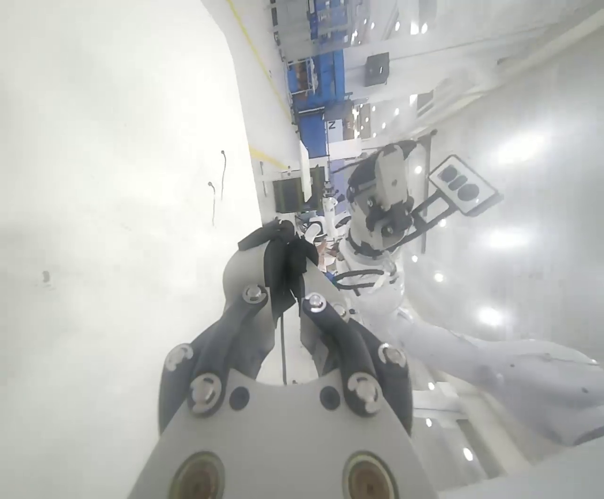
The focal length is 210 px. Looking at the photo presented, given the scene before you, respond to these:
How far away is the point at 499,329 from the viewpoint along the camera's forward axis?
3967 mm

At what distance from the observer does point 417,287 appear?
5735mm

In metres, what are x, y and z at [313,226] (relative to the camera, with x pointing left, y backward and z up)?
(-0.304, -2.808, 0.284)

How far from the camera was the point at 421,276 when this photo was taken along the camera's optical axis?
5693 millimetres

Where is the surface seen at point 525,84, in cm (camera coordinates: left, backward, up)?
(-452.2, -403.8, 312.4)

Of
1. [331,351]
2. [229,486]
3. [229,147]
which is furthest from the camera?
[229,147]

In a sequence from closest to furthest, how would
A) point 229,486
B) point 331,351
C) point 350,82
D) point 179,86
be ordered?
point 229,486
point 331,351
point 179,86
point 350,82

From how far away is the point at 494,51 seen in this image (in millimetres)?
4360

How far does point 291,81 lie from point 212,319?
6759 mm

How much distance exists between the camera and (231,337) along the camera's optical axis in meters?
0.07

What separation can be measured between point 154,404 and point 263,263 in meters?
0.25

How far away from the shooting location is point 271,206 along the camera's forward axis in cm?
334.1

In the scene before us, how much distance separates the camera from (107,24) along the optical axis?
0.21 metres

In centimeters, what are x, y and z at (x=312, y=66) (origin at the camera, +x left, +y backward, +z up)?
(-54.7, -530.1, 454.8)

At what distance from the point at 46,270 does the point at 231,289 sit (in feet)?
0.51

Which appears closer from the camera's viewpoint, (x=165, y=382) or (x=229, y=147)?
(x=165, y=382)

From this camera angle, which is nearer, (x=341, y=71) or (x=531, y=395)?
(x=531, y=395)

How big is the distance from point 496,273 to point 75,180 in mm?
5782

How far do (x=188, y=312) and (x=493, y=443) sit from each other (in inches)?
239.89

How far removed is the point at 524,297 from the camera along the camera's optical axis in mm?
3674

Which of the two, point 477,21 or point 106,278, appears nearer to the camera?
point 106,278

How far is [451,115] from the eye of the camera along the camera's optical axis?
214.47 inches

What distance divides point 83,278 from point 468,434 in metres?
6.66
